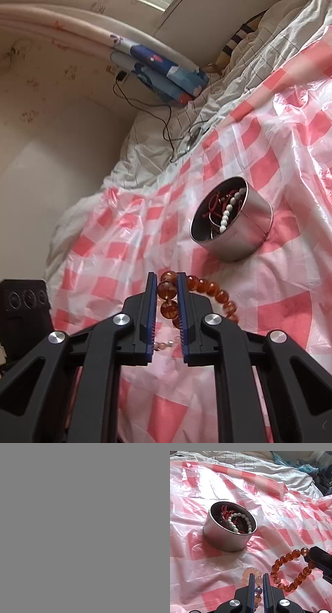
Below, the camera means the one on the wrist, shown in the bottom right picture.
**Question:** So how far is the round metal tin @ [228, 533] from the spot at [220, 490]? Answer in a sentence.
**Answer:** From the round metal tin @ [228, 533] to the spot at [220, 490] it is 205 millimetres.

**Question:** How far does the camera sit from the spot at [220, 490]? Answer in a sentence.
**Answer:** The spot at [220, 490] appears at a camera distance of 361 millimetres.

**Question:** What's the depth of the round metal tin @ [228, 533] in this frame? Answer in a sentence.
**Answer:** The camera depth at the round metal tin @ [228, 533] is 208 millimetres.

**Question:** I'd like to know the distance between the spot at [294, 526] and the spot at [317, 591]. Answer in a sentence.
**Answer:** The straight-line distance between the spot at [294, 526] and the spot at [317, 591] is 222 millimetres.

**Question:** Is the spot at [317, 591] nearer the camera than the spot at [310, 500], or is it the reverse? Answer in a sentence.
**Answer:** Between the spot at [317, 591] and the spot at [310, 500], the one more in the foreground is the spot at [317, 591].

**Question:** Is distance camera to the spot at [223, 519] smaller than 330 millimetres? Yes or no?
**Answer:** Yes

